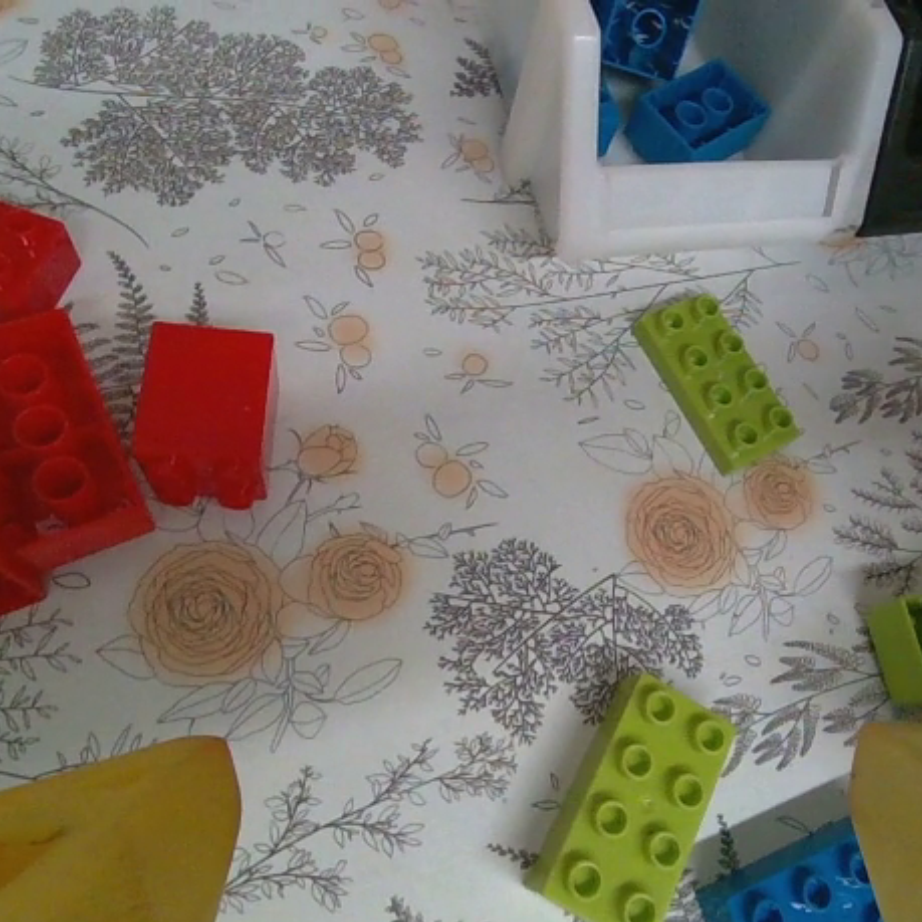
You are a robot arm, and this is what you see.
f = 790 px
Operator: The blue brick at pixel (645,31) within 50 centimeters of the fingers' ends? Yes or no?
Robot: Yes.
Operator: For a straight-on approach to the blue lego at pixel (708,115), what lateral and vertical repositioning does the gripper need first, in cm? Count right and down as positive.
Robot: [+6.6, -6.9]
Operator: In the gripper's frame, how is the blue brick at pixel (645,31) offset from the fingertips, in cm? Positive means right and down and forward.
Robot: [+4.3, -9.9, +28.3]
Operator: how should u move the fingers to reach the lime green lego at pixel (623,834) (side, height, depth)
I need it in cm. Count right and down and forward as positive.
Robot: [+2.2, +9.6, +7.1]
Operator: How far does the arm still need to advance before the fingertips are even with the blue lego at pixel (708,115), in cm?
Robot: 26.3
